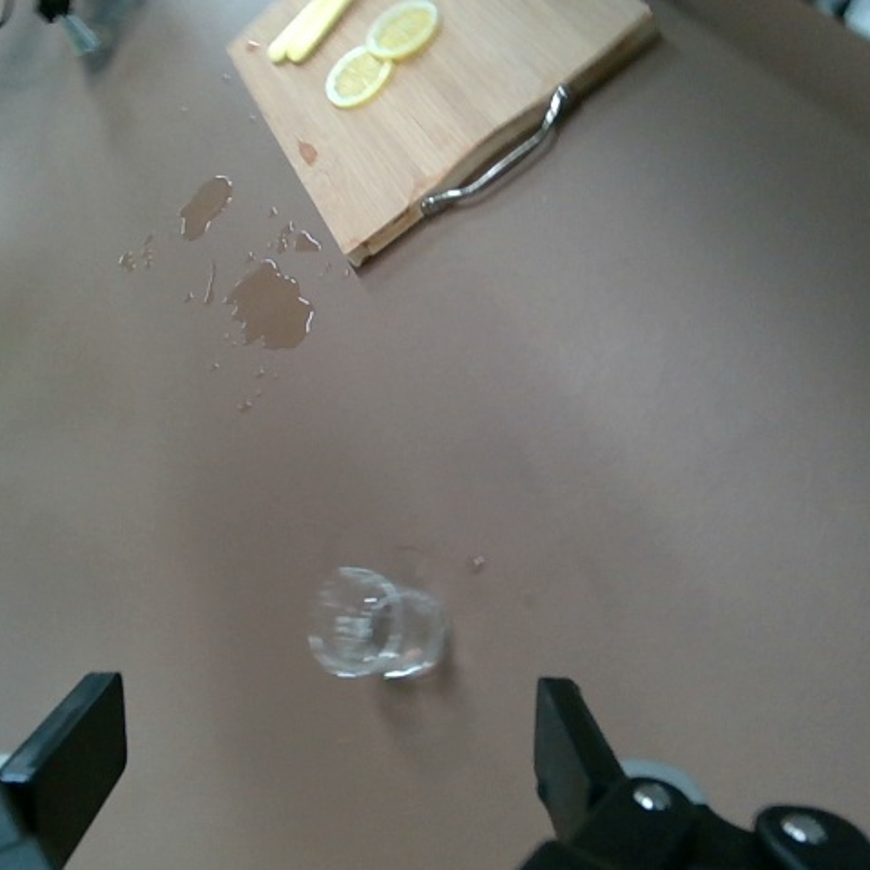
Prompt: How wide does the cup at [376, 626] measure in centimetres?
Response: 5.3 centimetres

